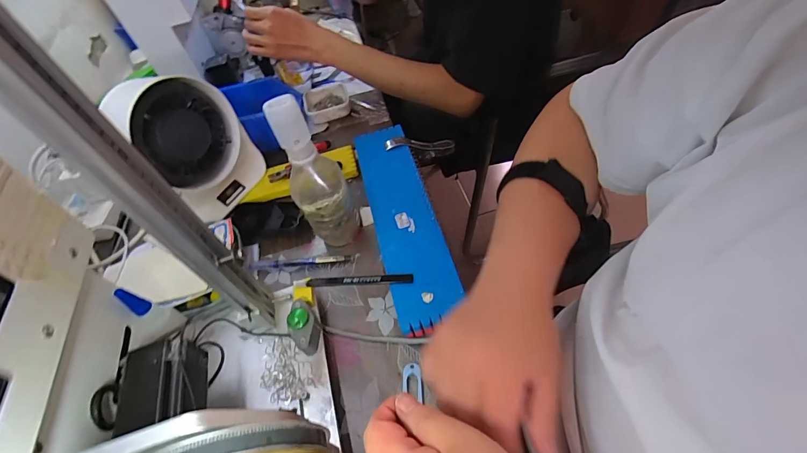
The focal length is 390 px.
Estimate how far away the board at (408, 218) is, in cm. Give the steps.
Edges: (385, 129), (435, 325)
True size ≈ 27.3 cm
Size in the image = √((435 - 385)² + (325 - 129)²) = 202 px
Distance = focal length × true size / size in the image = 390 × 27.3 / 202 = 52.7 cm
